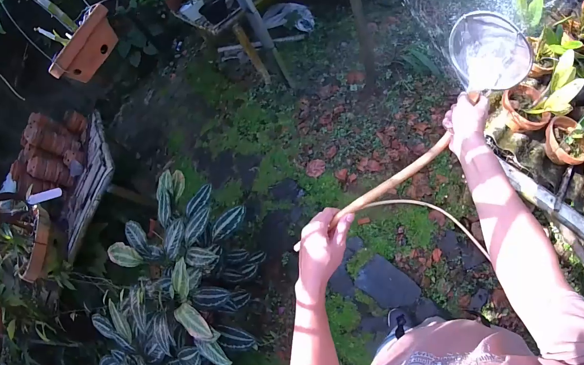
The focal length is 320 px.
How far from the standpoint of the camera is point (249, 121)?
79.97 inches

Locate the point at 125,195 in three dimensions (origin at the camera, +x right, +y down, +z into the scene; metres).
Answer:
(-1.128, 0.058, 1.888)

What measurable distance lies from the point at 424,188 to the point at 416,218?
171 millimetres

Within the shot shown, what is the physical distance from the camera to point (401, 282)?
4.413ft

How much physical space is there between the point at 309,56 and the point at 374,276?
5.103 feet

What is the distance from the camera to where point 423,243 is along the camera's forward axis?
4.554 feet

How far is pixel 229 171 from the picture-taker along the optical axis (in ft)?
6.42

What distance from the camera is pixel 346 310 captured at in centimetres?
138.3

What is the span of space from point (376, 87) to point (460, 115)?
1.43 metres

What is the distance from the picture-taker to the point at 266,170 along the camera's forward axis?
1859 mm

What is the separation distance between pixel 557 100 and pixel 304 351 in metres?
0.73

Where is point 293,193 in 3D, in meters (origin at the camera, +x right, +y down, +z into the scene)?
(0.008, 0.061, 1.765)

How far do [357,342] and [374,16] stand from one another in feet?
6.73

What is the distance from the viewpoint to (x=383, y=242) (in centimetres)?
145.7

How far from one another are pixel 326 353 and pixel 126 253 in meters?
1.15

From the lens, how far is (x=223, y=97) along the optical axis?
222.2cm

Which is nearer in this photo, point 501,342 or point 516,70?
point 501,342

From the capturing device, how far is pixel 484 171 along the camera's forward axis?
1.381ft

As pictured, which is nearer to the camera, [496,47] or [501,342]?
[501,342]

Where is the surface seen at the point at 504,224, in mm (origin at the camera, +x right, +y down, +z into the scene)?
(295, 57, 367)
